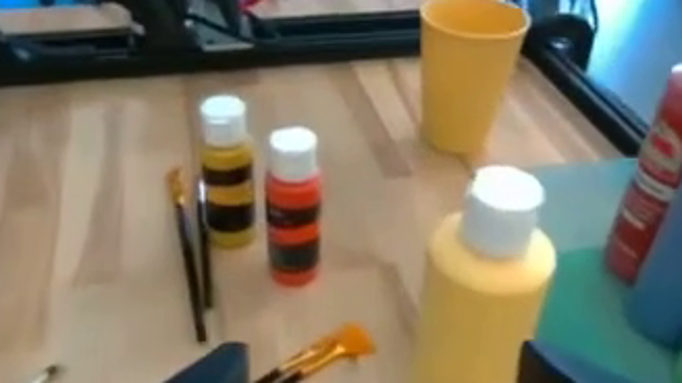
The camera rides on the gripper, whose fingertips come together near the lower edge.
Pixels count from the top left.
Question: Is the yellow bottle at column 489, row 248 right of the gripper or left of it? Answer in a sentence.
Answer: It's right for the yellow bottle at column 489, row 248.

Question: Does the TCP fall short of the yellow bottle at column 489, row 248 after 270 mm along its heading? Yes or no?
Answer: No.

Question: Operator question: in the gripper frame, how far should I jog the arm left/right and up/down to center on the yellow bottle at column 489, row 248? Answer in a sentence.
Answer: Shift 45 mm to the right and 25 mm down.

